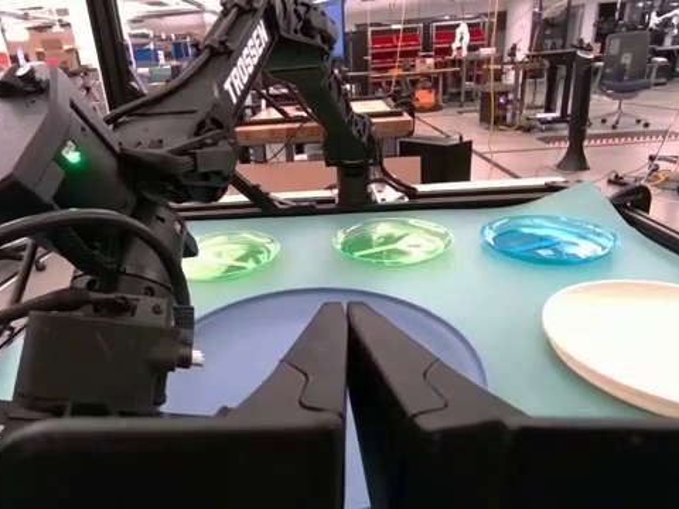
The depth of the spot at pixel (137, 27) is 377 centimeters.
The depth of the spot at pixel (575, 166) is 367 centimeters.
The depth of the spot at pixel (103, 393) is 18 centimeters.
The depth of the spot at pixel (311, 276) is 55 centimeters.
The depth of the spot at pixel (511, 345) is 41 centimeters.
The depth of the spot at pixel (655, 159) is 344 centimeters.
